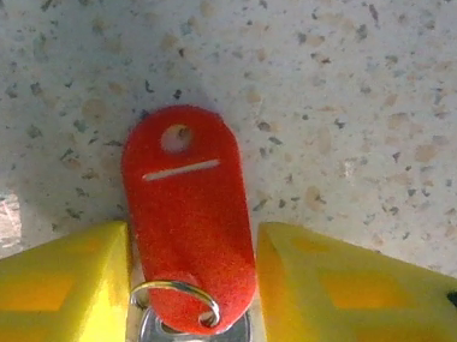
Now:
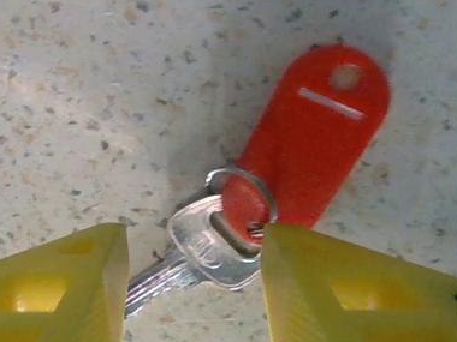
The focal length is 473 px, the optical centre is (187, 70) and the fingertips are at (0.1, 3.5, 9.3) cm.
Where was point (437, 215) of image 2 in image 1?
[382, 199]
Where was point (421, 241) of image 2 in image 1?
[385, 227]
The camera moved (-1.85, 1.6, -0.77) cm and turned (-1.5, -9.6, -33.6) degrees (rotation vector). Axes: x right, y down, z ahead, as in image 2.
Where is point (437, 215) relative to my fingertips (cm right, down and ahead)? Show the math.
Same point in image 1: (382, 199)
Lens distortion: small
Corrected for the turn = (382, 199) rotated by (1.5, 9.6, 33.6) degrees = (364, 310)
Disparity in y = 310 - 215 = 95 px
Pixels from centre = 310 - 70 = 240 px
Depth = (focal length * move down - pixels from centre * move ahead) / disparity = (473 * 1.6 - 240 * (-0.77)) / 95 = (756.8 - (-184.8)) / 95 = 941.6 / 95 = 9.9 cm
Right of the camera = (x - centre x) * depth / focal length = (437 - 187) * 9.9 / 473 = 5.2 cm
Down from the camera = (y - centre y) * depth / focal length = (215 - 70) * 9.9 / 473 = 3.0 cm
Offset = (right, down, depth) - fingertips = (5.2, 3.0, 9.9) - (0.1, 3.5, 9.3) = (5.1, -0.5, 0.6) cm
Would the fingertips close on that exact spot? no
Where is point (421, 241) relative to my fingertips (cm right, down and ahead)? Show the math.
Same point in image 1: (385, 227)
Lens distortion: small
Corrected for the turn = (385, 227) rotated by (1.5, 9.6, 33.6) degrees = (350, 335)
Disparity in y = 335 - 241 = 94 px
Pixels from centre = 335 - 70 = 265 px
Depth = (focal length * move down - pixels from centre * move ahead) / disparity = (473 * 1.6 - 265 * (-0.77)) / 94 = (756.8 - (-204.05)) / 94 = 960.85 / 94 = 10.2 cm
Right of the camera = (x - centre x) * depth / focal length = (421 - 187) * 10.2 / 473 = 5.0 cm
Down from the camera = (y - centre y) * depth / focal length = (241 - 70) * 10.2 / 473 = 3.7 cm
Offset = (right, down, depth) - fingertips = (5.0, 3.7, 10.2) - (0.1, 3.5, 9.3) = (4.9, 0.2, 0.9) cm
Would the fingertips close on that exact spot? maybe
